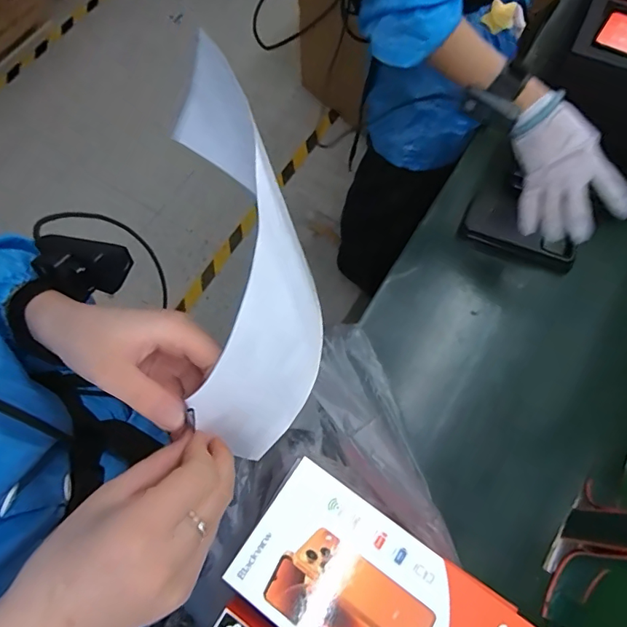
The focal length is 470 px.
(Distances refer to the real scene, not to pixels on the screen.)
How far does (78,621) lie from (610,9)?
2.949 feet

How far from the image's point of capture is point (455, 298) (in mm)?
695

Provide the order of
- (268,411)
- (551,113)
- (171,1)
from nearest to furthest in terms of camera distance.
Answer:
(268,411)
(551,113)
(171,1)

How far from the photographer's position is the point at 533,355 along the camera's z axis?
0.681 m

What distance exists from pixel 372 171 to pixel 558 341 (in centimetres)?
52.9

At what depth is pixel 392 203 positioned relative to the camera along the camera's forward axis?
102.2 centimetres

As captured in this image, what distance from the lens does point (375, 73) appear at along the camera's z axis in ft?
2.596

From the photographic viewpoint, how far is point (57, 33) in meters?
1.868

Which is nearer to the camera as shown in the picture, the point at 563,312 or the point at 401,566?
the point at 401,566

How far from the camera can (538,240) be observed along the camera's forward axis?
0.691 m

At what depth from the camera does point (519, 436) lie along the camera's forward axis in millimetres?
647

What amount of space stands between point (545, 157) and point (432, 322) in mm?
255

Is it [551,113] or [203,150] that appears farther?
[551,113]

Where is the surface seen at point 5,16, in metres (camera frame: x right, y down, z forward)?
(-1.059, -1.022, 1.586)

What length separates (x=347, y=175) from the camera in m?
1.641

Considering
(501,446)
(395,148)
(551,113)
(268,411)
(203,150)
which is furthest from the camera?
(395,148)

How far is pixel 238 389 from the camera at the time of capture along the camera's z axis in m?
0.270

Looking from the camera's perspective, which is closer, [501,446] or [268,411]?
[268,411]

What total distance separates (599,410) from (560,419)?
53 mm

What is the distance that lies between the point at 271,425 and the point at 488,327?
0.476 meters

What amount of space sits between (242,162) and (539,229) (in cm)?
43.7

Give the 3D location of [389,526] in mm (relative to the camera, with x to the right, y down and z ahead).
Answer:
(50, 139, 311)

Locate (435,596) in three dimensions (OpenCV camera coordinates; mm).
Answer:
(75, 175, 297)
